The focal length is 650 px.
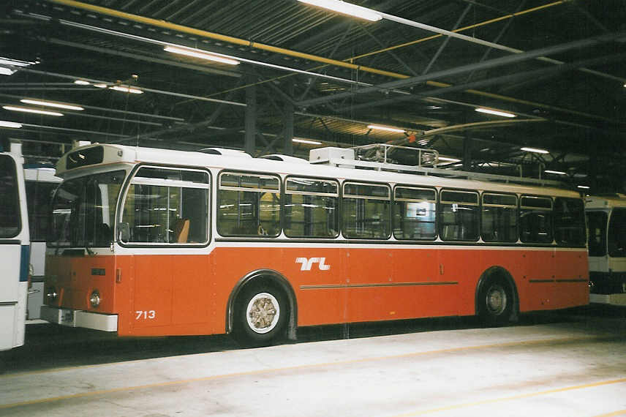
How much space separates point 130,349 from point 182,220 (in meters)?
2.50

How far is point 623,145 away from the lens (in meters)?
27.8

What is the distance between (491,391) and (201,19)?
31.2 ft

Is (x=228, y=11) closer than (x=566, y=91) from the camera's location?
Yes

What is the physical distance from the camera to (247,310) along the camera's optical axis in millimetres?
10691

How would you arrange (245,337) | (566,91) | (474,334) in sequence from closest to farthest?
(245,337)
(474,334)
(566,91)

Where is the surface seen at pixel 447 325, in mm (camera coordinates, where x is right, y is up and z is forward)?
(3097, -2692, 15027)

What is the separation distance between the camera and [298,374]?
342 inches

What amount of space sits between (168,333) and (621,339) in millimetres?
8496

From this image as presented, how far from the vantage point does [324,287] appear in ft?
38.4

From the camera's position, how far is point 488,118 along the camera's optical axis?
23.6 meters

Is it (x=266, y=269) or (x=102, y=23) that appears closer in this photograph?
(x=266, y=269)

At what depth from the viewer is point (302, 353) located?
10403 millimetres

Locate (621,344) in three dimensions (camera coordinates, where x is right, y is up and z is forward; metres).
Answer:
(5.54, -2.45, 11.71)

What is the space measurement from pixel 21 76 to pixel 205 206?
10346mm

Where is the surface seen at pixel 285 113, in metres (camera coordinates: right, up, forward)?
(-0.81, 2.82, 19.22)

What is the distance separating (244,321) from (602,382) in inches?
211

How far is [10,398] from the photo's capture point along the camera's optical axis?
23.5ft

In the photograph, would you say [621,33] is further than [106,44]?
No

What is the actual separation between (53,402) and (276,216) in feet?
16.6

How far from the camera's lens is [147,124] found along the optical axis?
23.2 metres

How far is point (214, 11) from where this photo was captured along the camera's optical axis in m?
13.2

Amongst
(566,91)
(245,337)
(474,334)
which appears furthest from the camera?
(566,91)
